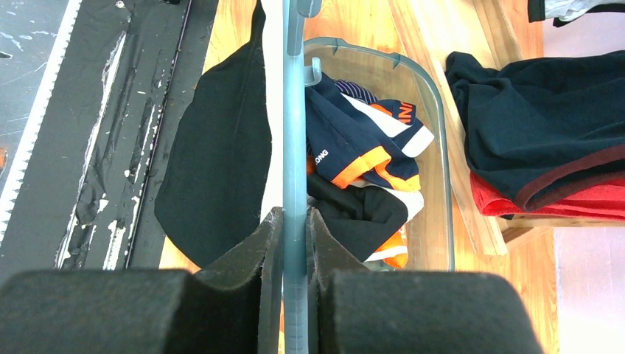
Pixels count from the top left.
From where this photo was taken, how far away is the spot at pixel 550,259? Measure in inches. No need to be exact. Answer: It's roughly 24 in from the lens.
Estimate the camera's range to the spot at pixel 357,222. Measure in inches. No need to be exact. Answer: It's about 14 in away.
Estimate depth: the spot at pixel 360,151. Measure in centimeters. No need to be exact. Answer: It's roughly 37 cm from the lens.
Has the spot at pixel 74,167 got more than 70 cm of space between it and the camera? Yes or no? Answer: no
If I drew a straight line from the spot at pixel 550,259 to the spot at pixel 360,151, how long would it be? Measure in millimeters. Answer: Roughly 514 mm.
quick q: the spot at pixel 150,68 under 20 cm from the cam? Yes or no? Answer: no
